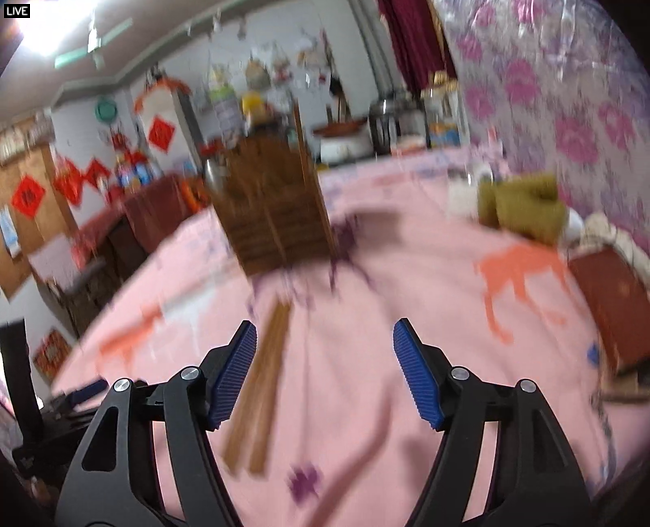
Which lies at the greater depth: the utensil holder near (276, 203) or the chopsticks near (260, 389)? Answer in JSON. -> {"estimate": "utensil holder"}
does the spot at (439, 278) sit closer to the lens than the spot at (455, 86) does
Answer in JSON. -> {"estimate": true}
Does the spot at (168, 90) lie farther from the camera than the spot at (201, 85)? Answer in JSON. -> {"estimate": false}
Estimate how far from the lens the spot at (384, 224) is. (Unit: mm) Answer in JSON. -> {"estimate_mm": 388}
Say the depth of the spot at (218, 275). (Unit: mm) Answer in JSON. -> {"estimate_mm": 411}
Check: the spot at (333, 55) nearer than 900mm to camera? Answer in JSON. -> {"estimate": false}
